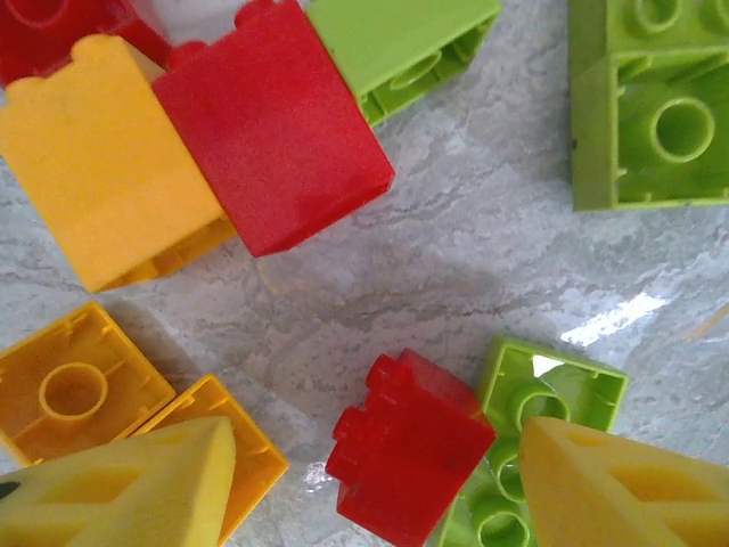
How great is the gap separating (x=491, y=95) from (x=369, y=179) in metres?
0.05

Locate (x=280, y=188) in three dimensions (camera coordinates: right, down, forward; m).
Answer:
(-0.017, -0.016, 0.084)

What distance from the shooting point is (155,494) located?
6.3cm

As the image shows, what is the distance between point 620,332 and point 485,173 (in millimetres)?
55

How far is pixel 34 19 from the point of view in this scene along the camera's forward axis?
91mm

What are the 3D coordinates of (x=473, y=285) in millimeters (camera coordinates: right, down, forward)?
(27, 3, 117)

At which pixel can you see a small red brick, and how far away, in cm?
(410,450), 8.9 cm

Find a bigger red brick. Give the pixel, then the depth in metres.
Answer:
[273,125], 0.083 metres

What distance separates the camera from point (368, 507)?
0.09m

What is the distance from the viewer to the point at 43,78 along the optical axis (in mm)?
85

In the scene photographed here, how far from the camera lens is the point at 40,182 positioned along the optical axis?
84 millimetres

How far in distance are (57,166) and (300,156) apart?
4.6 cm

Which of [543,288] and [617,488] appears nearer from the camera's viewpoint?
[617,488]

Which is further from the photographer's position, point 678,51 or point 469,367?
point 469,367

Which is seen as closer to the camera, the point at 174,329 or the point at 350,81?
the point at 350,81

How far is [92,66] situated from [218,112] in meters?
0.03

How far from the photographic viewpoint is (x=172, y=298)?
0.12 metres

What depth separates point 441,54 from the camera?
106 mm

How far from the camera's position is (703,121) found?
9.2 cm
